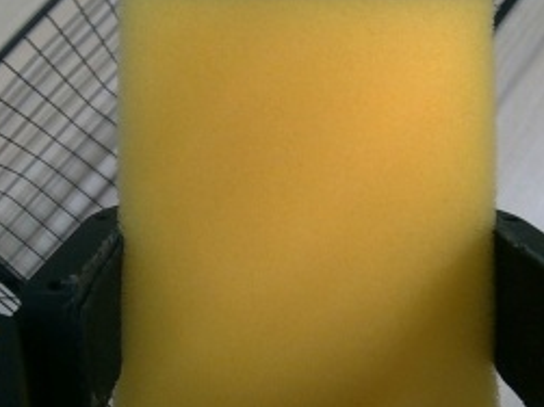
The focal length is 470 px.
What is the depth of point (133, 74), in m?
0.077
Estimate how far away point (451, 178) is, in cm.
7.7
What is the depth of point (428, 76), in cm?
7.6
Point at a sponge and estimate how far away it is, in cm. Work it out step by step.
Pixel: (308, 224)
Edge pixels: (122, 224), (493, 224)
Size in the image = 493 - 122 = 371 px
Physical size ~ 6.3 cm
Distance = focal length * physical size / size in the image = 470 * 6.3 / 371 = 8.0 cm
